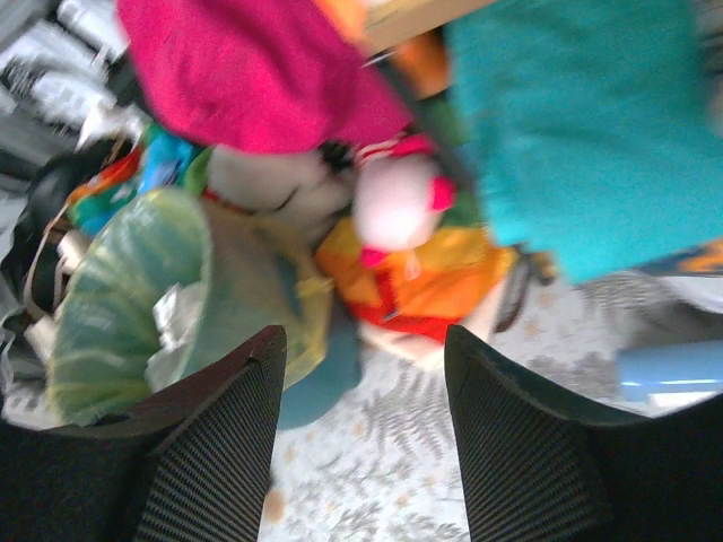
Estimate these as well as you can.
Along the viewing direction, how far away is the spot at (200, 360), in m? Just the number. 0.342
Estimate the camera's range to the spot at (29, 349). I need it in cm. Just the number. 73.6
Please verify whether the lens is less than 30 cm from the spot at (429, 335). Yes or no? No.
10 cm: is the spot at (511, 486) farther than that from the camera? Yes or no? No.
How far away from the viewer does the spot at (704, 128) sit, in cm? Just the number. 19.6
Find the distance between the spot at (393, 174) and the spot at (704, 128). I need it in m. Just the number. 0.320
